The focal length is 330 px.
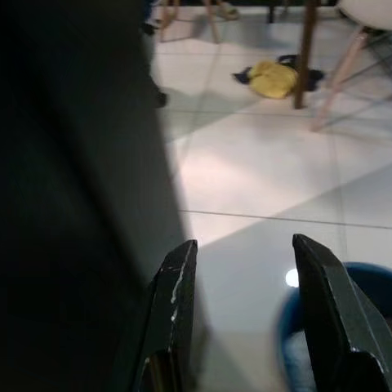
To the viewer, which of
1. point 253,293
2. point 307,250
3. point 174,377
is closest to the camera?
point 174,377

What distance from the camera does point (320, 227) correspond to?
93.6 cm

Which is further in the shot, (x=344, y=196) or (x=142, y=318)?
(x=344, y=196)

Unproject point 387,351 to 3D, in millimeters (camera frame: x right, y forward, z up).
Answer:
(38, 64, -31)

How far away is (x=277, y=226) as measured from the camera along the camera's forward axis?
3.124ft

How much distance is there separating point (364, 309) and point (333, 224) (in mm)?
940

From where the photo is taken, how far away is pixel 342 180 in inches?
41.12

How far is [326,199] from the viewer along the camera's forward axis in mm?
999

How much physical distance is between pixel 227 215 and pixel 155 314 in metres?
0.921

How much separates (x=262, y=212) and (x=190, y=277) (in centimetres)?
91.8

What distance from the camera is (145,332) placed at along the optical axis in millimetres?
73

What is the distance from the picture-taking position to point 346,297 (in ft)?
0.247

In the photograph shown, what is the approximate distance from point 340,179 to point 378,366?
3.551 feet

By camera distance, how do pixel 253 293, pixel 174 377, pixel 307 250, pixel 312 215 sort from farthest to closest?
pixel 312 215, pixel 253 293, pixel 307 250, pixel 174 377

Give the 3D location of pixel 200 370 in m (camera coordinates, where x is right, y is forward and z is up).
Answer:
(0.010, 0.746, -0.389)

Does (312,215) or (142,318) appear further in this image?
(312,215)

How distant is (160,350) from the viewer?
0.226 feet

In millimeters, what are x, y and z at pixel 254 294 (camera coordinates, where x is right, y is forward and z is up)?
(147, 835, -248)

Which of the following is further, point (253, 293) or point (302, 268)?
point (253, 293)

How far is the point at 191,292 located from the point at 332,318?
0.124 feet

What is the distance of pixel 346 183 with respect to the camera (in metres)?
1.037

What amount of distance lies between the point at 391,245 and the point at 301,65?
2.316 feet

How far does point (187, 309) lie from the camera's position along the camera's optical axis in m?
0.087
